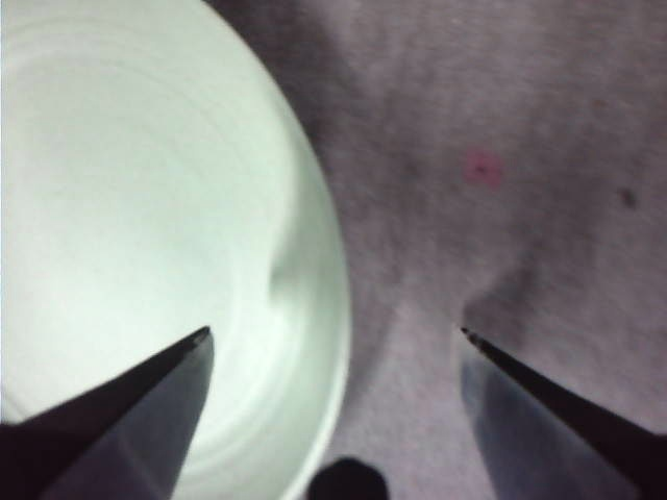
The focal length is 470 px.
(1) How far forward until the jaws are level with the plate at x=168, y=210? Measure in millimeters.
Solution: about 43 mm
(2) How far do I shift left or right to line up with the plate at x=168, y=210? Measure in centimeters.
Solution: left by 6.0 cm
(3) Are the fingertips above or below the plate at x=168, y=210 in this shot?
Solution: below
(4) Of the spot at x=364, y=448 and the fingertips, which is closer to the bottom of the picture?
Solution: the spot at x=364, y=448
